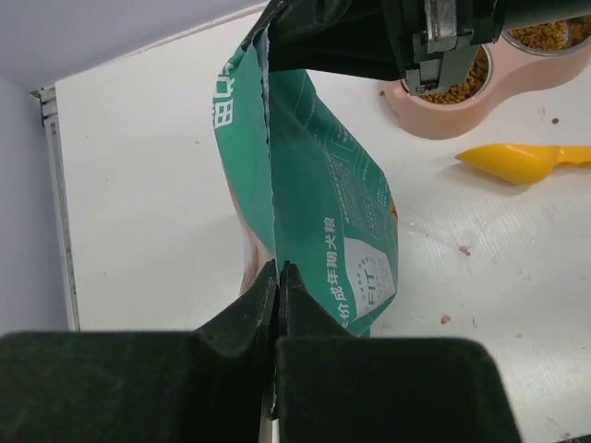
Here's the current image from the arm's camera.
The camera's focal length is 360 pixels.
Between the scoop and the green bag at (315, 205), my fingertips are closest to the green bag.
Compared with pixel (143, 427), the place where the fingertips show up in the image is higher.
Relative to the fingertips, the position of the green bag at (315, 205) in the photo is higher.
